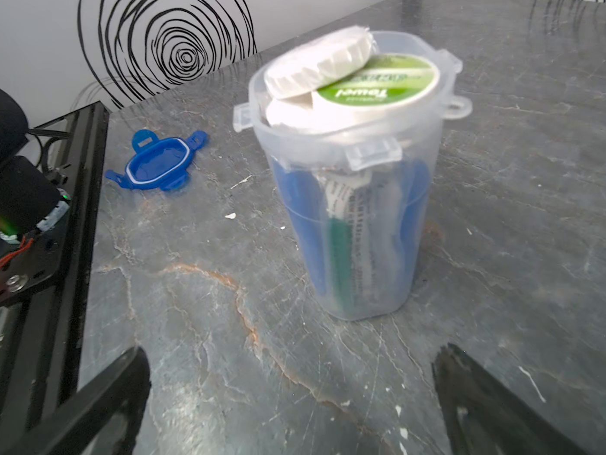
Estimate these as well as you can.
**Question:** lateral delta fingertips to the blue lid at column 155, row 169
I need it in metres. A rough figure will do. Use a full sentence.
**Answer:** Measured sideways from the fingers, the position of the blue lid at column 155, row 169 is 0.17 m to the left.

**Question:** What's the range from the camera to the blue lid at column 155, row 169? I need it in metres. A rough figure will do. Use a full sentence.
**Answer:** The depth of the blue lid at column 155, row 169 is 0.36 m.

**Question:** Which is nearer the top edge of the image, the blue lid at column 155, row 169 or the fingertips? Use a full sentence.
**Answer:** The blue lid at column 155, row 169 is nearer the top of the image than the fingertips.

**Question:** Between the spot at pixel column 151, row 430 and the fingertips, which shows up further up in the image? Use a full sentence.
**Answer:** The fingertips are further up in the image.

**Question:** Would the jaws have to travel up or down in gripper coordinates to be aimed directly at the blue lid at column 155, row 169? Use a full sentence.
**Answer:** For pointing at the blue lid at column 155, row 169, the required vertical shift in gripper coordinates is down.

